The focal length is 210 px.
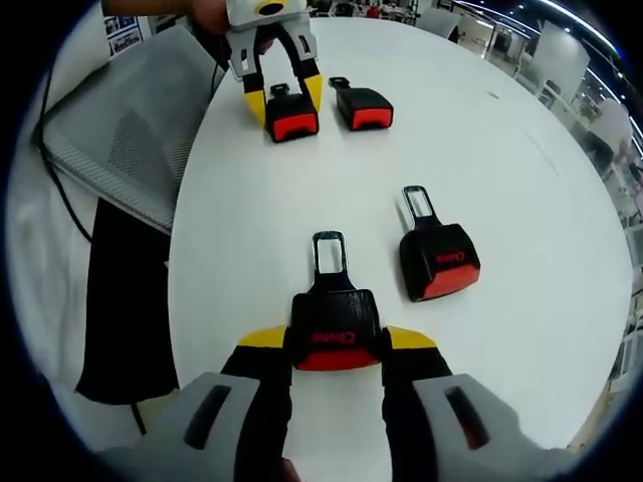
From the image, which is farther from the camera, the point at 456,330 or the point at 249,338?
the point at 456,330

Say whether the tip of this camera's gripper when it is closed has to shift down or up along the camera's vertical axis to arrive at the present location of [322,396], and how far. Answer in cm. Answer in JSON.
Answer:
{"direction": "down", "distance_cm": 3.7}

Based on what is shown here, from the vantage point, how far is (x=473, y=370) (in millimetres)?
111

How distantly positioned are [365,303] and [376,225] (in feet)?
0.22

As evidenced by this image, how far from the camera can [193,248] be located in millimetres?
154

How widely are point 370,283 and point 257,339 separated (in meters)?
0.09

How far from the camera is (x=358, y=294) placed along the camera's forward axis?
123mm

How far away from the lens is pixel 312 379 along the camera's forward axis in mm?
115

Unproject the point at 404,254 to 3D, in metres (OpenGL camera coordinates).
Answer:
(0.054, -0.010, -0.142)

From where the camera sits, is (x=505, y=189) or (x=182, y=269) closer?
(x=182, y=269)

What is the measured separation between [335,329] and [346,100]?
224 mm

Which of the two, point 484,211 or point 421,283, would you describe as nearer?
point 421,283

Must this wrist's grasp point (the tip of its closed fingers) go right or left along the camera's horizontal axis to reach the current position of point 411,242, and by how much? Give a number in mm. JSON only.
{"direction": "right", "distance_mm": 53}

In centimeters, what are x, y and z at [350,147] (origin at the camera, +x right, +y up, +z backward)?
(2.4, 9.8, -20.7)

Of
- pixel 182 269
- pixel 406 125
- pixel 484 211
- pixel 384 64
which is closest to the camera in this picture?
pixel 182 269

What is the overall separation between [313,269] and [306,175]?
90mm

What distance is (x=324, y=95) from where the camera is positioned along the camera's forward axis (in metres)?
0.27

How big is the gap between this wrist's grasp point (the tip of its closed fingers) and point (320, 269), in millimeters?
47

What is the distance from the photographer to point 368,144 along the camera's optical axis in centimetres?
21.1

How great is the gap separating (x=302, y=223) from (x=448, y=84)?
482mm

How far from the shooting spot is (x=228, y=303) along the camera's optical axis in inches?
5.33

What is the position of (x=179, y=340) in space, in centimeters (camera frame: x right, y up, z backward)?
(-11.2, -7.6, -12.0)

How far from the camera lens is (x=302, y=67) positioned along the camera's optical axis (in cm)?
17.2

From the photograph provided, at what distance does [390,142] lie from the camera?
0.21 metres

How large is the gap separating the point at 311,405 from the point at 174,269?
0.15 metres

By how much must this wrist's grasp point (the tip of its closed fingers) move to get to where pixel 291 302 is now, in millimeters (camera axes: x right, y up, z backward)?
(-28, 20, -12)

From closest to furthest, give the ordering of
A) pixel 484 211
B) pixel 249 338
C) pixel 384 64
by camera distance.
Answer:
pixel 249 338 < pixel 484 211 < pixel 384 64
